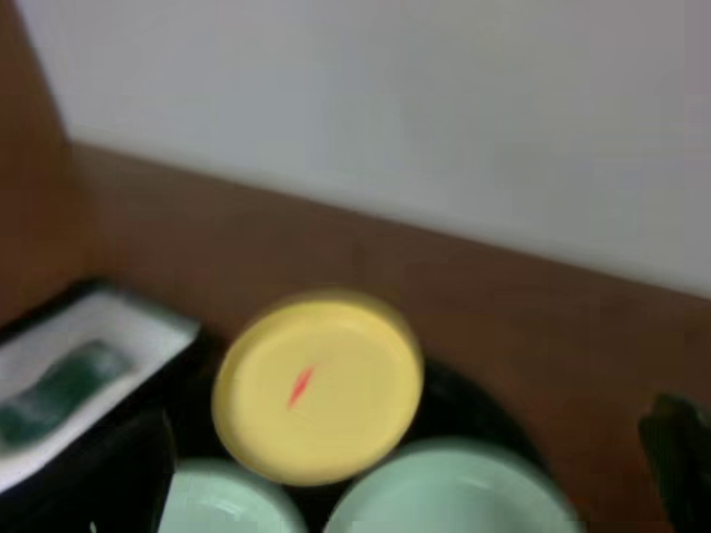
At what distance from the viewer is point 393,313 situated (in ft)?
1.80

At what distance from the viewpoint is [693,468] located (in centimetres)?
7.5

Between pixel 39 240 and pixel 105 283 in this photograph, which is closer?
pixel 105 283

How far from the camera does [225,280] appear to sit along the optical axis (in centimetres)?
60.9

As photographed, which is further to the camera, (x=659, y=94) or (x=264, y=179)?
(x=264, y=179)

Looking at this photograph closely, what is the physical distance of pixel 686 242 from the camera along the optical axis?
55.0 cm

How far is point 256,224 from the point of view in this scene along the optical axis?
707 millimetres

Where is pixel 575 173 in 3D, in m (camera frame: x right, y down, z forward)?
(0.271, -0.114, 0.569)

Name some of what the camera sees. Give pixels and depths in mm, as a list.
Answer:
- tray (467, 400): 445 mm
- yellow plate (319, 387): 452 mm
- white wall (445, 119): 607 mm

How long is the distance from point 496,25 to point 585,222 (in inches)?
10.47

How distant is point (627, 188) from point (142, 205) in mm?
683

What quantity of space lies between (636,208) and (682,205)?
0.160 feet

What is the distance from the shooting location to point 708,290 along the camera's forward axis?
1.809 ft

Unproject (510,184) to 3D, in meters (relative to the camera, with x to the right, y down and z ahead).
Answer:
(0.204, -0.108, 0.617)

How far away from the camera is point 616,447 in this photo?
0.40 m

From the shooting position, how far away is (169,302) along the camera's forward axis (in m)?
0.58

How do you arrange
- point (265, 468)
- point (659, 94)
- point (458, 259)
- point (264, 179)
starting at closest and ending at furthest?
point (265, 468)
point (659, 94)
point (458, 259)
point (264, 179)

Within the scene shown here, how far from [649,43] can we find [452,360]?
1.246 feet
